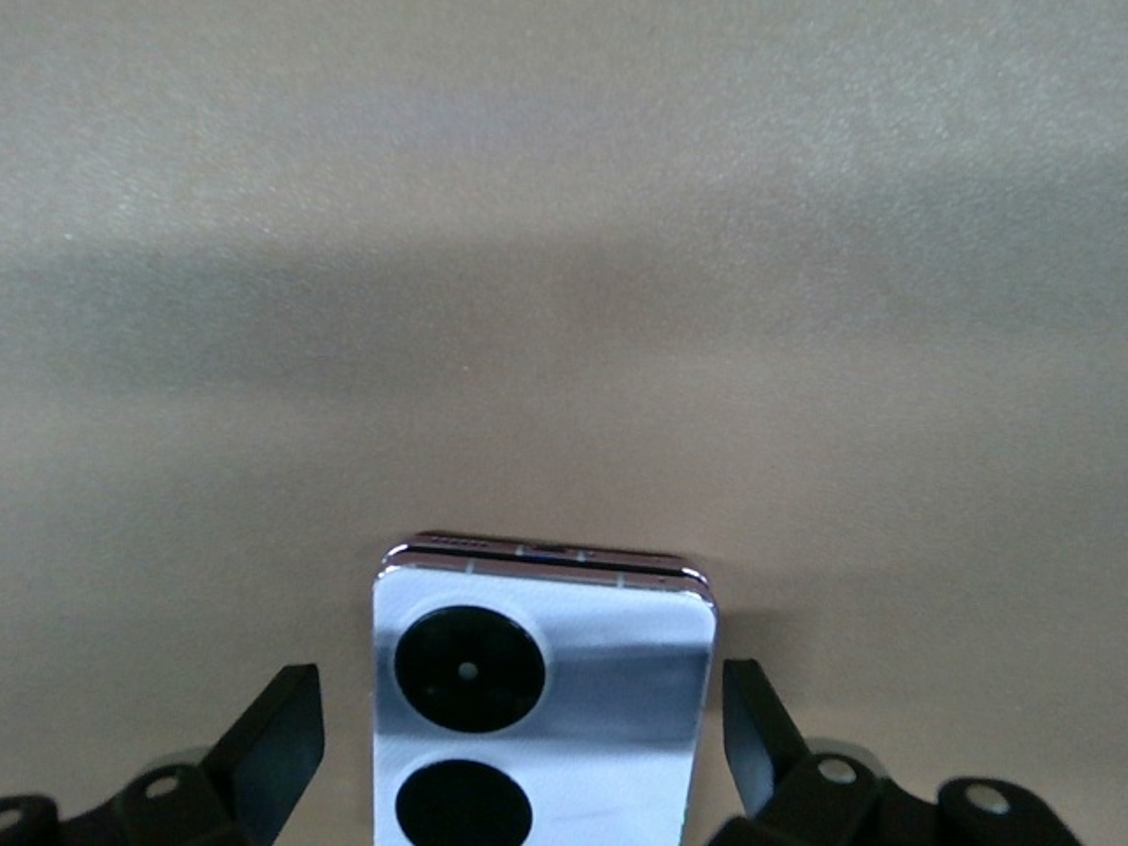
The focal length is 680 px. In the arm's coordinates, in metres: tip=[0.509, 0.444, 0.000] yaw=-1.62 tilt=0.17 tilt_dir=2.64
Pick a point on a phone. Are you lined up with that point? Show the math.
Phone: pixel (547, 698)
Where the gripper would land: (523, 674)
Gap right in the picture ≈ 0.008 m
Gap up in the picture ≈ 0.008 m (measured parallel to the ground, though from here the point appears below the landing spot)
Picture right, in the arm's axes = (cos(yaw), sin(yaw)) = (cos(-1.62), sin(-1.62)) = (-0.049, -0.999)
Picture up, in the arm's axes = (-sin(yaw), cos(yaw)) = (0.999, -0.049)
Move = gap right × picture right + gap up × picture up = 0.008 × (-0.049, -0.999) + 0.008 × (0.999, -0.049) = (0.008, -0.008) m
Target = tip + move = (0.509, 0.444) + (0.008, -0.008) = (0.517, 0.436) m
Distance to move = √(0.008² + (-0.008)²) = 0.011 m
Lined up (within 0.02 m)? 0.011 < 0.02, so yes
